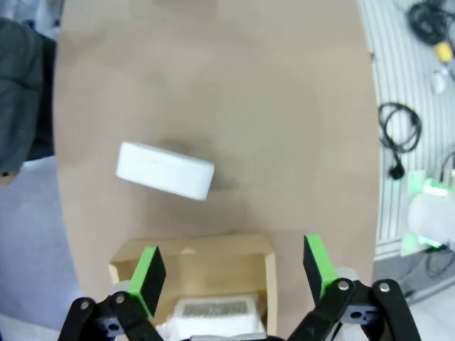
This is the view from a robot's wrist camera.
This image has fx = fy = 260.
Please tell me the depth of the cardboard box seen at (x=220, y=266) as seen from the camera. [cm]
43.3 centimetres

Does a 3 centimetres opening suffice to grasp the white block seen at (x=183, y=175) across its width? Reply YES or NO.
NO

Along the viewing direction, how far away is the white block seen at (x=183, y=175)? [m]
0.343 metres

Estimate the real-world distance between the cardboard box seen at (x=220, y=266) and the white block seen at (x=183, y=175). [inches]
7.4 inches

